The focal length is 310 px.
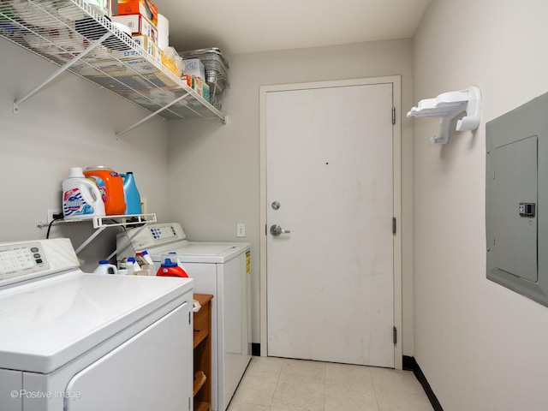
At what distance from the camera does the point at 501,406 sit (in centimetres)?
111

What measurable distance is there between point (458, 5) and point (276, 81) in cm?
133

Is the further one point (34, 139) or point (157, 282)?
point (34, 139)

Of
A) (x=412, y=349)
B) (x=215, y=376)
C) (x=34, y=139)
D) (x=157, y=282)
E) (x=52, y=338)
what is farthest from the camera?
(x=412, y=349)

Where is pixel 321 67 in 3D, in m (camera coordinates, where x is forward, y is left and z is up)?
(2.41, -0.37, 1.09)

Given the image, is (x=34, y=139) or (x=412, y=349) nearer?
(x=34, y=139)

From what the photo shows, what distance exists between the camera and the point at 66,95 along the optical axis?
158 centimetres

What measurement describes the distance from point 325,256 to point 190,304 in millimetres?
1346

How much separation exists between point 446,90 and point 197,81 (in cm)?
150

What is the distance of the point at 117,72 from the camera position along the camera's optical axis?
157 cm

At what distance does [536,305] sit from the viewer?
0.93 meters

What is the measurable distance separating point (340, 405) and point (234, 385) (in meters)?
0.67

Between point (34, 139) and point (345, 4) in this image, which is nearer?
point (34, 139)

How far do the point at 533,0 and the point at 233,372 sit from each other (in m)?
2.22

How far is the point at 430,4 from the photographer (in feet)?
6.20

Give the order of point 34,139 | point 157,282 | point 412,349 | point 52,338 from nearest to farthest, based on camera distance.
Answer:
point 52,338 → point 157,282 → point 34,139 → point 412,349

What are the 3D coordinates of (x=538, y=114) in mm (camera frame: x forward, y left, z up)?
(889, -768, 265)

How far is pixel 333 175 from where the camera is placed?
237 centimetres

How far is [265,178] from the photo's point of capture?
2467 mm

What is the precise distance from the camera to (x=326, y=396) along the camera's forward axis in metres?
1.96

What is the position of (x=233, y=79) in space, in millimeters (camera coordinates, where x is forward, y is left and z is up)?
(2533, 337, 1047)

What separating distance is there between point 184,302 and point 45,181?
937mm

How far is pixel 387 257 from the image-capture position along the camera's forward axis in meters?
2.31
